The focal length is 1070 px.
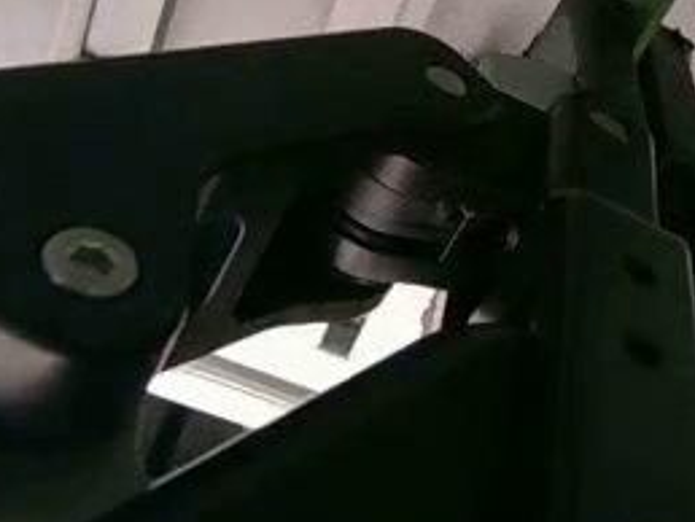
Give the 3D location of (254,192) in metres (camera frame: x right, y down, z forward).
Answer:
(-0.008, -0.006, 0.097)

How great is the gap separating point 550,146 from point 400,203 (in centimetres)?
1.7

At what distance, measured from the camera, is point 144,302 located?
0.07 metres

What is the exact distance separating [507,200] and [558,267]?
2.7cm

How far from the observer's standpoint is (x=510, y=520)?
0.07 meters

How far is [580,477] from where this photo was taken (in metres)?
0.07

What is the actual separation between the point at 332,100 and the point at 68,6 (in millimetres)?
130

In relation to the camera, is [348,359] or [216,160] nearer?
[216,160]

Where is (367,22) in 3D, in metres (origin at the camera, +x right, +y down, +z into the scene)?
(0.004, -0.046, 0.205)

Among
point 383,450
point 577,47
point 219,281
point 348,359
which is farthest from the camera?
point 348,359

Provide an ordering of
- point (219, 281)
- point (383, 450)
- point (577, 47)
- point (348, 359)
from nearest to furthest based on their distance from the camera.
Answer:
point (383, 450) < point (219, 281) < point (577, 47) < point (348, 359)

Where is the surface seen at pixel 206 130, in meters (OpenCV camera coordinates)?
(-0.011, -0.011, 0.091)

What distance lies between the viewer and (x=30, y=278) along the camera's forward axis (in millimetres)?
73

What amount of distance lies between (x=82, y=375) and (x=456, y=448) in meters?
0.03

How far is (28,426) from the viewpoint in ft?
0.24

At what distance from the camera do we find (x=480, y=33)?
0.692 ft

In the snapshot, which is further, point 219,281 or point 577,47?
point 577,47

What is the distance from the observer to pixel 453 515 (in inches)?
2.86

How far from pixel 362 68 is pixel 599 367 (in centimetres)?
4.4

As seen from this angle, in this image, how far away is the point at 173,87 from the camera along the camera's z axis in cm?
9.4

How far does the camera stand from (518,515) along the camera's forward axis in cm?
7.2

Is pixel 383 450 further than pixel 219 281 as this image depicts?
No

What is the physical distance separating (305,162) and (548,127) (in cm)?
3.2
